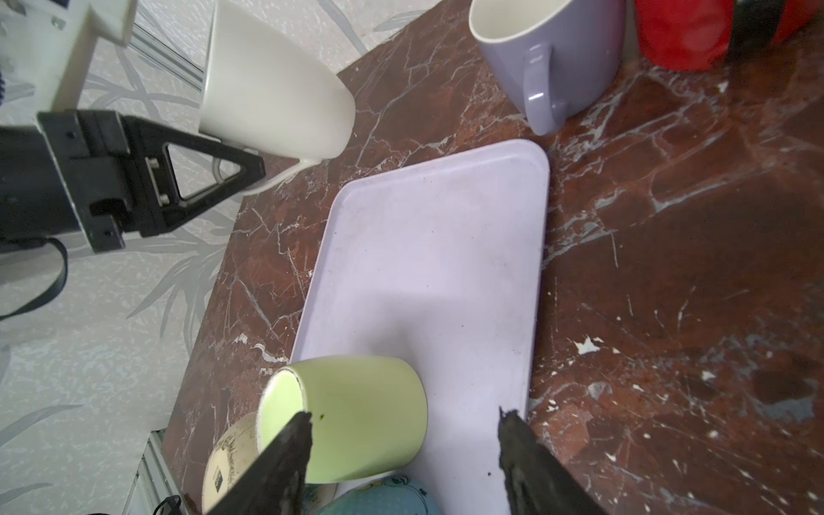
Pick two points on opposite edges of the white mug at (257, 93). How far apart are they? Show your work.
Real size ~ 8.7 cm
Opposite edges: (208, 134), (308, 52)
Size in the image = sqrt((308 - 208)**2 + (134 - 52)**2) = 129 px
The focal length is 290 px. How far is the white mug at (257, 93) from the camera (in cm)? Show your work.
Depth = focal length * real size / size in the image = 290 * 8.7 / 129 = 19.6 cm
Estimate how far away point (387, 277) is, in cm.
30.1
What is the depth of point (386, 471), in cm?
21.8
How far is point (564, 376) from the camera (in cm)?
18.1
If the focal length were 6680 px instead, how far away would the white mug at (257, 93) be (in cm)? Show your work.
Depth = focal length * real size / size in the image = 6680 * 8.7 / 129 = 450.5 cm
